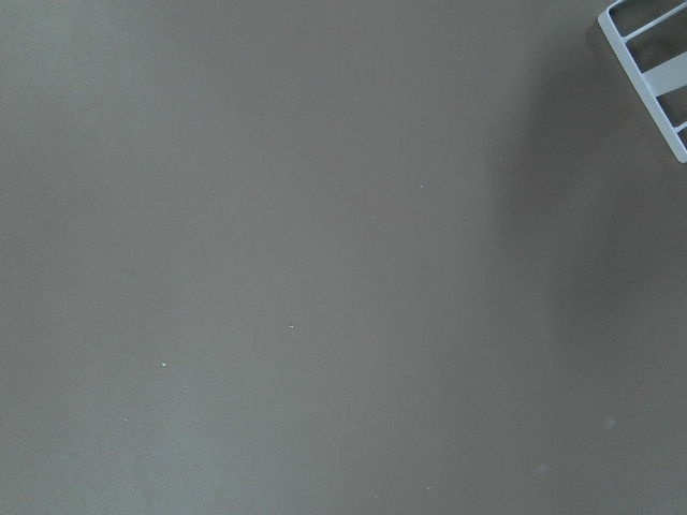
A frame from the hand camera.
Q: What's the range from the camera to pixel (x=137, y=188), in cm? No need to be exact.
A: I'd say 40 cm.
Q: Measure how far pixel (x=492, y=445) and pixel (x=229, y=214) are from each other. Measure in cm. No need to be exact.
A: roughly 28 cm
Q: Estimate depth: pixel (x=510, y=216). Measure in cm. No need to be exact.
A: 39 cm.
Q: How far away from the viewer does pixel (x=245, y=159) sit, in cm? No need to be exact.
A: I'd say 39 cm.
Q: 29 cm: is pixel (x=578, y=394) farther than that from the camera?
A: yep
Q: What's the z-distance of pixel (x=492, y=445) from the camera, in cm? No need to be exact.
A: The camera is 40 cm from pixel (x=492, y=445).
